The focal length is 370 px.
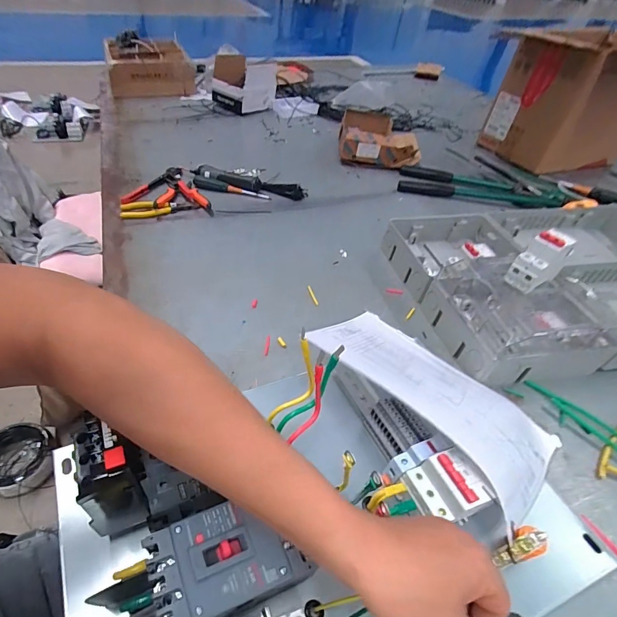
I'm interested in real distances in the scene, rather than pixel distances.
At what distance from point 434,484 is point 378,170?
2.825 ft

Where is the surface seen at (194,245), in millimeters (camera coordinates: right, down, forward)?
(-222, -115, 707)

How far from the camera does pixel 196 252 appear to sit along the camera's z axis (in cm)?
69.0

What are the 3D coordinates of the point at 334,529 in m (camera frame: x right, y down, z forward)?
(0.015, 0.135, 0.217)

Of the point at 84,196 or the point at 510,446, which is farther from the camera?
the point at 84,196

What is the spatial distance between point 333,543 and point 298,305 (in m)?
0.436

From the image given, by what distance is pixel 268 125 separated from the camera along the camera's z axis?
119.5 cm

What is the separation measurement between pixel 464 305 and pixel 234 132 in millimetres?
869

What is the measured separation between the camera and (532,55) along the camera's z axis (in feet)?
3.541

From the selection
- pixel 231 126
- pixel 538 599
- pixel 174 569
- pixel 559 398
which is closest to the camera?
pixel 174 569

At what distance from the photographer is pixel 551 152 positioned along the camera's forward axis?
1122 millimetres

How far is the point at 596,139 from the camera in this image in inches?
46.56

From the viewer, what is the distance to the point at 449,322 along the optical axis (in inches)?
23.73

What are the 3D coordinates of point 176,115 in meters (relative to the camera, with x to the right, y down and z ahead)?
(-0.418, -0.586, 1.184)

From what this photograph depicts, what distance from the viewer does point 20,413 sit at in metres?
1.007

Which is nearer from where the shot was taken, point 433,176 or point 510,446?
point 510,446

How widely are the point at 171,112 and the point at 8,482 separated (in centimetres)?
113.5

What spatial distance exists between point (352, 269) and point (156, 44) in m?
1.147

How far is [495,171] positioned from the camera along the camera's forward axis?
3.640 feet

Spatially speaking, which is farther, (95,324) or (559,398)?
(559,398)

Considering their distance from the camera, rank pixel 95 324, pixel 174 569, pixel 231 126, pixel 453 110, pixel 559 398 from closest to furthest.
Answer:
pixel 95 324
pixel 174 569
pixel 559 398
pixel 231 126
pixel 453 110

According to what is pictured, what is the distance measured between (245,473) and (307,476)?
0.130ft

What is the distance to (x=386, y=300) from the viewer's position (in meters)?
0.691
